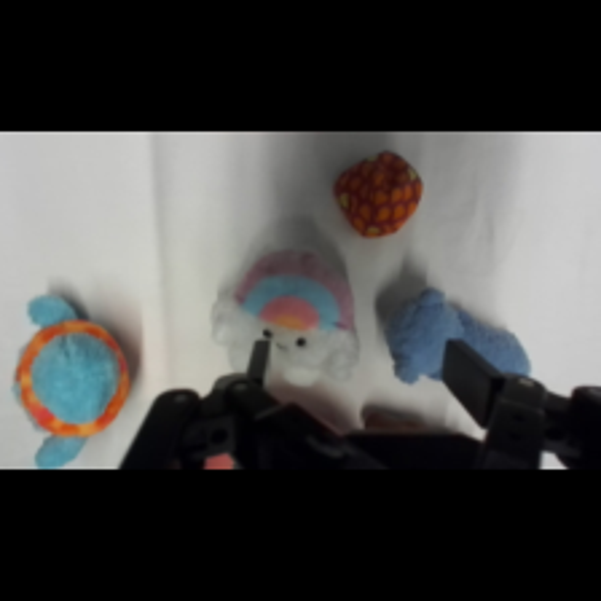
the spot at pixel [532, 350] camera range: 348 mm
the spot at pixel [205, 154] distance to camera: 302 mm
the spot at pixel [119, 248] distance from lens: 322 mm
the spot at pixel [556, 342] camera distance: 346 mm
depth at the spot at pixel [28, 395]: 275 mm
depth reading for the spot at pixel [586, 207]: 315 mm
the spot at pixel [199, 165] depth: 304 mm
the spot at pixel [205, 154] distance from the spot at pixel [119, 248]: 126 mm
